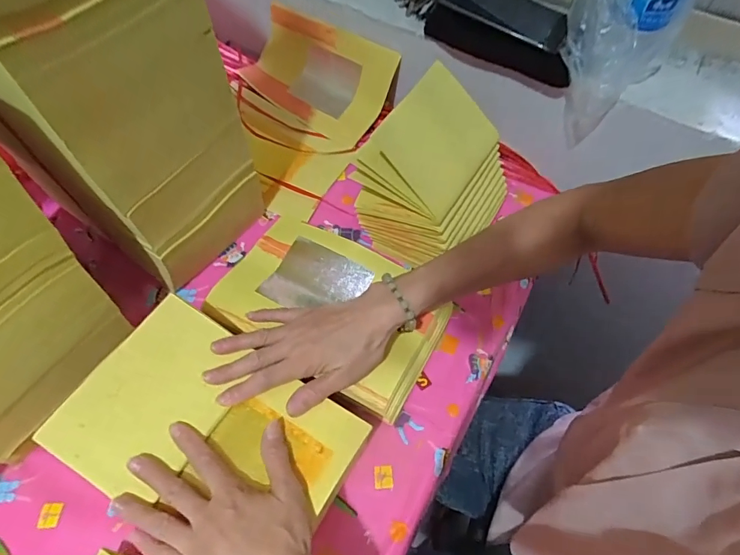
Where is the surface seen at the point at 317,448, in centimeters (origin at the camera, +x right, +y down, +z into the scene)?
(-4.5, 14.6, 37.6)

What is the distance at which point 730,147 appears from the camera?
49.3cm

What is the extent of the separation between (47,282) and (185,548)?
24.3 cm

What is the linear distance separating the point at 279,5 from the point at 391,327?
573 millimetres

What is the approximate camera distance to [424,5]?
1.906 ft

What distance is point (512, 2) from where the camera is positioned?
58.5cm

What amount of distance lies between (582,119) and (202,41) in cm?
42.5

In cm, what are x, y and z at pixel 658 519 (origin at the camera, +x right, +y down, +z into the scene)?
(16.1, 13.6, 24.6)

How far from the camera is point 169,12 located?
1.164 feet

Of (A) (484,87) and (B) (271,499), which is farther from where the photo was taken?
(A) (484,87)

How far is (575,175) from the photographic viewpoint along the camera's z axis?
0.597 meters

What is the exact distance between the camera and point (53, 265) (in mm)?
368

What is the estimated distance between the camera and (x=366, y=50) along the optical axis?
63.4cm

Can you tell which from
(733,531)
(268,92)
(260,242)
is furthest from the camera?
(268,92)

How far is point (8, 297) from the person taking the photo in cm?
35.2

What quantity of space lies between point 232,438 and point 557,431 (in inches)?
14.86

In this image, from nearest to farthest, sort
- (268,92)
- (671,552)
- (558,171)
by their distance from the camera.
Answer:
(671,552), (558,171), (268,92)

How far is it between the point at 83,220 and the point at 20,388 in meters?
0.269

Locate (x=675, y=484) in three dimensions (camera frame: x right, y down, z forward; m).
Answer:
(0.162, 0.110, 0.234)

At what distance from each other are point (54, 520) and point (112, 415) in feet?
0.431

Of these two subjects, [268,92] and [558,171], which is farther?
[268,92]

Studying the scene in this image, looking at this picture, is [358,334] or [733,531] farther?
[358,334]

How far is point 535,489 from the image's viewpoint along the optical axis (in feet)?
1.583
